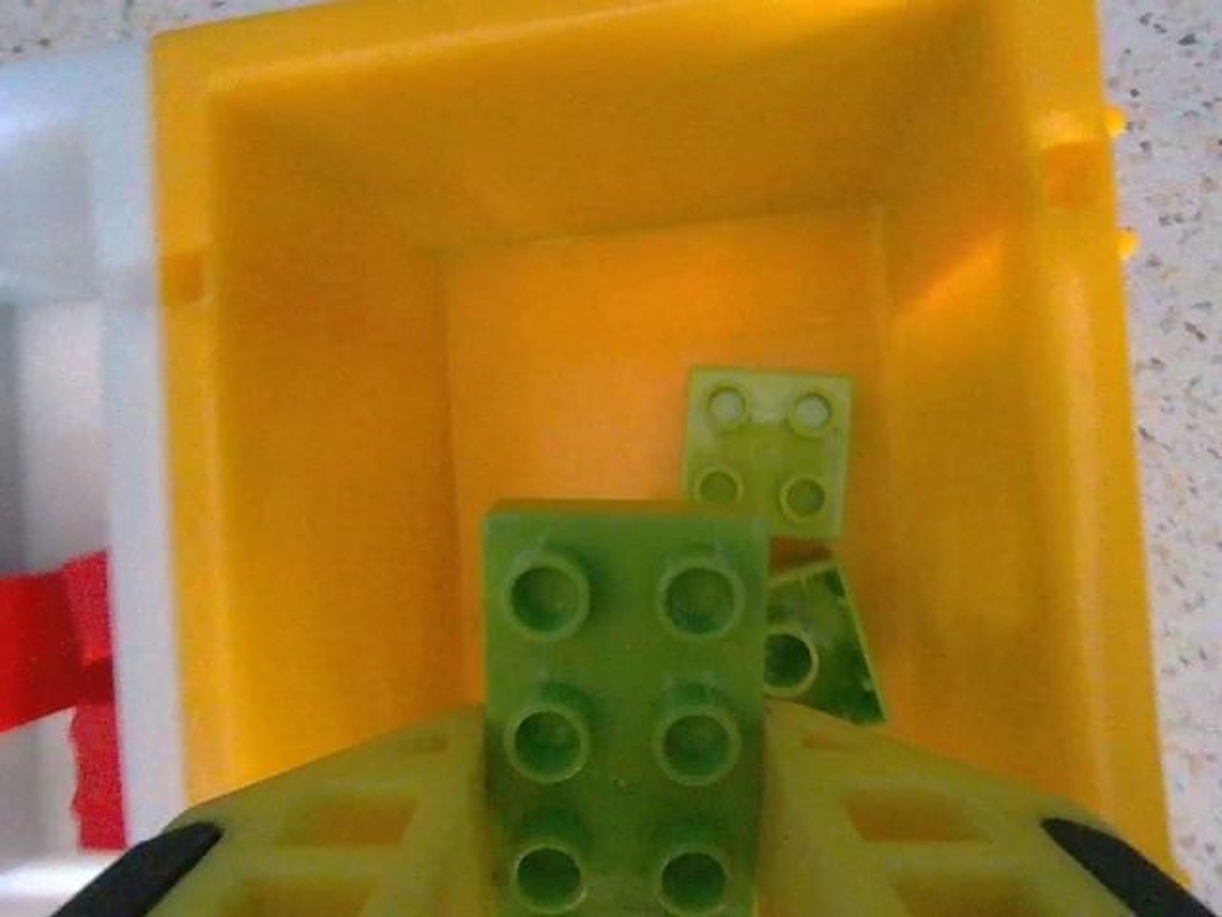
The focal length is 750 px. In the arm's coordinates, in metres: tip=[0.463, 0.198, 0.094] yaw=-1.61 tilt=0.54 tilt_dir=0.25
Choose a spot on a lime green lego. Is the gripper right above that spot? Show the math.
Lime green lego: pixel (621, 707)
Going straight down, the gripper lands at: (625, 743)
Offset right in the picture ~ 0.002 m
Offset up in the picture ~ 0.008 m
Picture right, in the arm's axes = (cos(yaw), sin(yaw)) = (cos(-1.61), sin(-1.61)) = (-0.039, -0.999)
Picture up, in the arm's axes = (-sin(yaw), cos(yaw)) = (0.999, -0.039)
Move = offset right * picture right + offset up * picture up = 0.002 * (-0.039, -0.999) + 0.008 * (0.999, -0.039) = (0.008, -0.002) m
Goal = tip + move = (0.463, 0.198) + (0.008, -0.002) = (0.471, 0.196) m
Length of the move = sqrt(0.008**2 + (-0.002)**2) = 0.008 m
Lined up (within 0.02 m)? 0.008 < 0.02, so yes
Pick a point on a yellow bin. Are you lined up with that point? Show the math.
Yellow bin: pixel (306, 478)
Going straight down, the gripper lands at: (625, 743)
Offset right in the picture ~ -0.051 m
Offset up in the picture ~ 0.035 m
Picture right, in the arm's axes = (cos(yaw), sin(yaw)) = (cos(-1.61), sin(-1.61)) = (-0.039, -0.999)
Picture up, in the arm's axes = (-sin(yaw), cos(yaw)) = (0.999, -0.039)
Move = offset right * picture right + offset up * picture up = -0.051 * (-0.039, -0.999) + 0.035 * (0.999, -0.039) = (0.037, 0.050) m
Goal = tip + move = (0.463, 0.198) + (0.037, 0.050) = (0.500, 0.248) m
Length of the move = sqrt(0.037**2 + 0.050**2) = 0.062 m
Lined up (within 0.02 m)? 0.062 >= 0.02, so no
